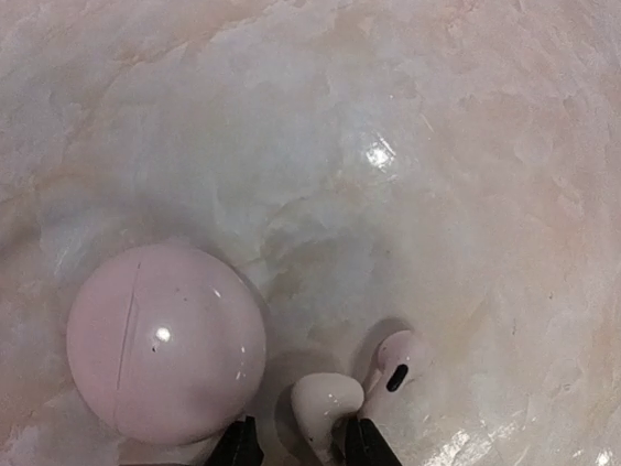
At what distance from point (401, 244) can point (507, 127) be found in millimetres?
64

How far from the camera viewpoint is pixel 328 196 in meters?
0.112

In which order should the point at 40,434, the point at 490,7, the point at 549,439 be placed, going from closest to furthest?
the point at 40,434, the point at 549,439, the point at 490,7

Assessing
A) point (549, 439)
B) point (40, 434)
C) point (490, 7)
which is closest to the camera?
point (40, 434)

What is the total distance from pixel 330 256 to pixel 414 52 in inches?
3.21

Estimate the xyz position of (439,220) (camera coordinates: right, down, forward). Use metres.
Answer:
(0.040, -0.004, 0.116)

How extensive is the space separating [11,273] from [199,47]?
0.094m

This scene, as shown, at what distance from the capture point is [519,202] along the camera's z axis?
0.400 ft

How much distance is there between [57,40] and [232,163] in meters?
0.087

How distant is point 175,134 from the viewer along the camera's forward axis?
0.109 metres

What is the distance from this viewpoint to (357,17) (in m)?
0.128

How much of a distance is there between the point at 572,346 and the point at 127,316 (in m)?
0.142

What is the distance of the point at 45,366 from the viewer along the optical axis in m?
0.090

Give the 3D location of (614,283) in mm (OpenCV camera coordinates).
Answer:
(124, 19, 123)

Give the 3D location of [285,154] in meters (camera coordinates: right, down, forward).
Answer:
(-0.007, -0.023, 0.113)

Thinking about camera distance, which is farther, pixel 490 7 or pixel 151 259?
pixel 490 7

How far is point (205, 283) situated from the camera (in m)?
0.087

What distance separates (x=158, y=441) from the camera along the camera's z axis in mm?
78

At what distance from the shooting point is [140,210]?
0.103 metres

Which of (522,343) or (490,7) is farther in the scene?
(490,7)

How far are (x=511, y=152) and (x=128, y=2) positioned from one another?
0.151m

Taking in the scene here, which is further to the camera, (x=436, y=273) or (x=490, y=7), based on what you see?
(x=490, y=7)

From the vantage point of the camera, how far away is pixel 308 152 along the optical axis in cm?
11.4
